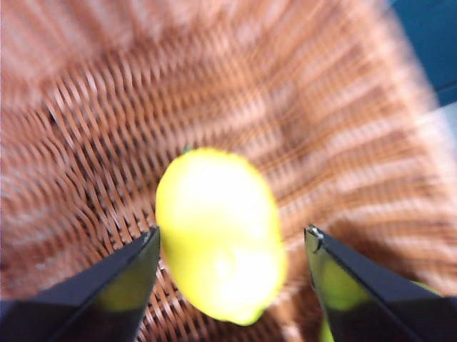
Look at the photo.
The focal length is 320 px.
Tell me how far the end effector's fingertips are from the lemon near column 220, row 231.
6 millimetres

